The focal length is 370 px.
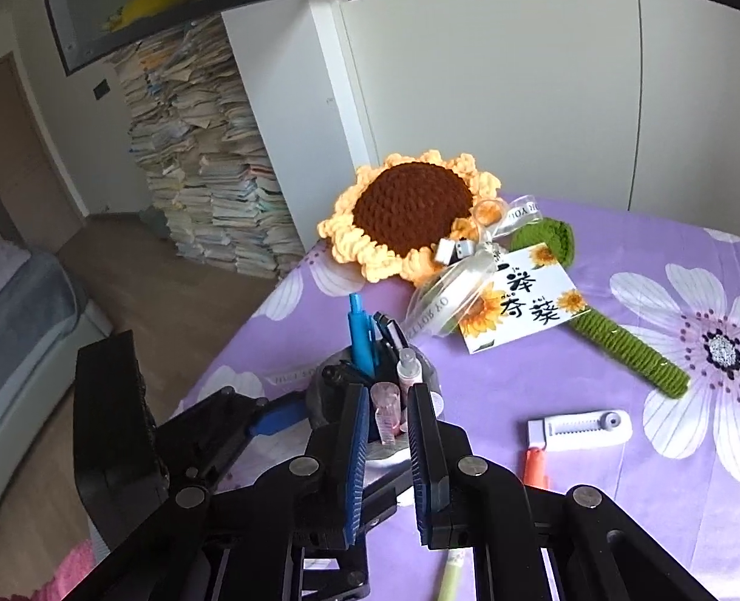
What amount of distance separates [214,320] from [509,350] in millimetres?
1181

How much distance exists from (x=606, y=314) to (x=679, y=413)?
0.116 metres

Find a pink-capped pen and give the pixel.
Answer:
(386, 407)

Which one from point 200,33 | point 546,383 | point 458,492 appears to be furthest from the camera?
point 200,33

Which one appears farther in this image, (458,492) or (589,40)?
(589,40)

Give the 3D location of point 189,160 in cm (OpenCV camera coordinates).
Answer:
(-63.2, -48.2, 113.2)

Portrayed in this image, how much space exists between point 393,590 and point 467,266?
0.247 m

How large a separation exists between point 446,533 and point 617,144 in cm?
66.3

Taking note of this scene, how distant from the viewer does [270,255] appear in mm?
1248

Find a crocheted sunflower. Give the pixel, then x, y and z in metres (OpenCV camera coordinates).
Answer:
(411, 209), at (0.041, -0.090, 0.361)

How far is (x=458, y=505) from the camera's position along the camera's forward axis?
0.227 feet

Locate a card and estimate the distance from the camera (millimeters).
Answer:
(520, 300), 295 millimeters

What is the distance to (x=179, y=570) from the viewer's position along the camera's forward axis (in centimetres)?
4.6

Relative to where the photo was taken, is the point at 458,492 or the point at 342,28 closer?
the point at 458,492

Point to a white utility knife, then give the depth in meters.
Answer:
(581, 428), 0.218 meters

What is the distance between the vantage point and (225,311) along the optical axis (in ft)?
4.216

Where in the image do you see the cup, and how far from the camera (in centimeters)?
(331, 385), 19.9 centimeters

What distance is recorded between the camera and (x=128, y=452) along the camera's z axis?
7.7cm

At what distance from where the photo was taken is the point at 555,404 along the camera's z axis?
250mm

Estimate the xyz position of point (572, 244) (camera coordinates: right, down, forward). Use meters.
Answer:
(0.209, -0.058, 0.345)

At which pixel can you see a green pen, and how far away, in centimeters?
[448,587], 17.2 centimeters

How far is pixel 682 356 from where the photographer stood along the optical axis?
0.237 metres

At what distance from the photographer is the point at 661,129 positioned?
16.80 inches
